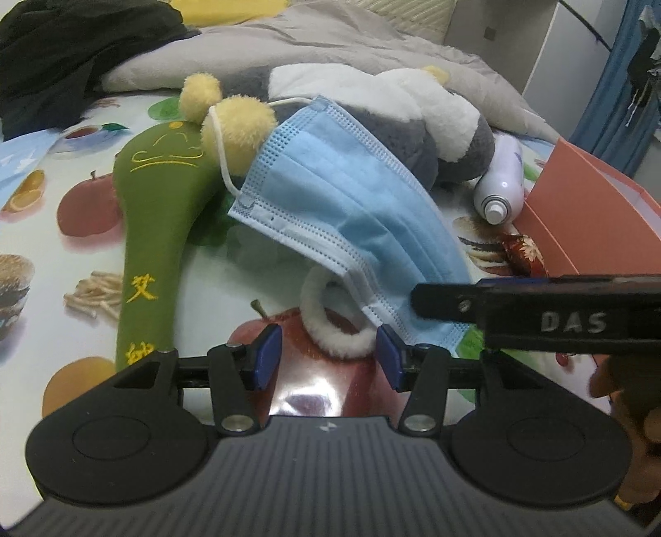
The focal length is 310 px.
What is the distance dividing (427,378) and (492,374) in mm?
20

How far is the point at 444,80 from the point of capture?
0.262m

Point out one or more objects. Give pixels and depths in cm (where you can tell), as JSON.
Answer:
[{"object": "green plush stick", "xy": [157, 215], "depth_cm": 16.3}, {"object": "blue face mask", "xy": [351, 207], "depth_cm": 14.5}, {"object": "fruit-print sheet", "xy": [62, 248]}, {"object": "white fluffy ring", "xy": [331, 331]}, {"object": "grey duvet", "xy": [331, 41], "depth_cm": 56.6}]

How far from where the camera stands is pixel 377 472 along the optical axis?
4.6 centimetres

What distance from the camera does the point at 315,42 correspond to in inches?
21.67

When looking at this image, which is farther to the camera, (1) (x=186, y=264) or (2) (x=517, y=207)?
(2) (x=517, y=207)

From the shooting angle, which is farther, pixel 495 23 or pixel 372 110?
pixel 495 23

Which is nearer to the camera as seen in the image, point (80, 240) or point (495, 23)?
point (80, 240)

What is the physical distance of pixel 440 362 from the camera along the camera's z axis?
9.1 centimetres

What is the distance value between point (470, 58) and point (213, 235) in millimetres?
1348

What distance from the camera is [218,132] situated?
0.144 m

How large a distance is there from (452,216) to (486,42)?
210.3cm

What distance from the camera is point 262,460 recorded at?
0.159 ft

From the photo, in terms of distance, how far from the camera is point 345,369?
0.538 feet

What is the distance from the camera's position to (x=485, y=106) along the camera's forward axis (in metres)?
0.521

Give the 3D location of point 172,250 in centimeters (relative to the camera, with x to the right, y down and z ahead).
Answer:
(-8.9, -0.5, 15.8)

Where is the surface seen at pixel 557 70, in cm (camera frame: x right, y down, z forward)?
(142.8, -119.0, 125.6)

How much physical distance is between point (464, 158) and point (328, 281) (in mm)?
181
